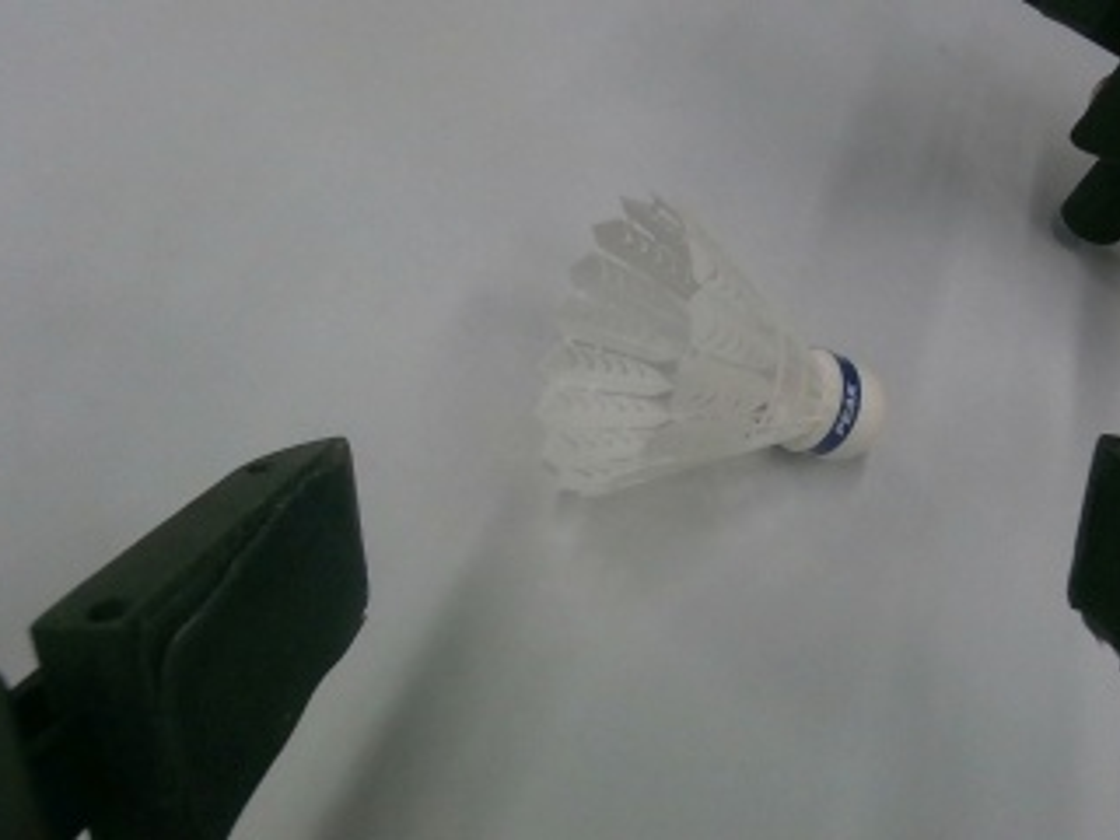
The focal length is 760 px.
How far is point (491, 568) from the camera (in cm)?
15.6
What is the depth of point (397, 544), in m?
0.153
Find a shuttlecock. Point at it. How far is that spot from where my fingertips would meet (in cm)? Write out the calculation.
Where the fingertips would meet: at (710, 463), depth ~ 11.2 cm
Shuttlecock: at (687, 386), depth ~ 13.6 cm
Ahead = object depth - fingertip depth = 13.6 - 11.2 = 2.4 cm
Right of the fingertips ~ -0.2 cm
Down from the fingertips ~ -1.2 cm
Total distance = sqrt(ahead**2 + right**2 + down**2) = sqrt(2.4**2 + (-0.2)**2 + (-1.2)**2) = 2.7 cm
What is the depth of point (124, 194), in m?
0.175
